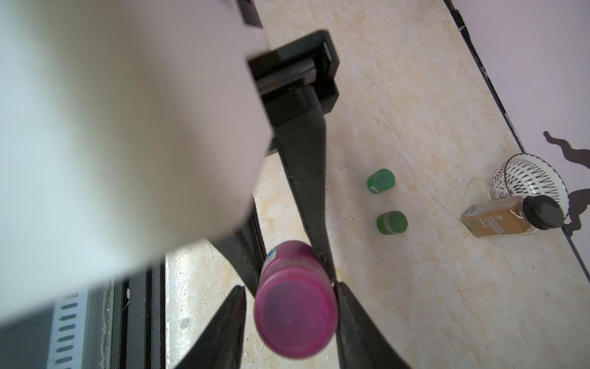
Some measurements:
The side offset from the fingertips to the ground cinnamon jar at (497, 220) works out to 32.0 cm right.
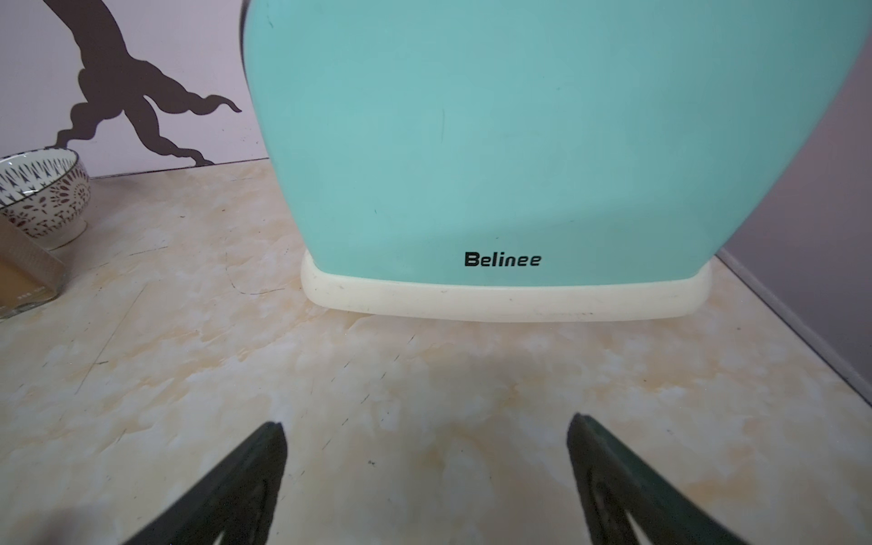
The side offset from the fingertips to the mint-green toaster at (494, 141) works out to 2.9 cm right.
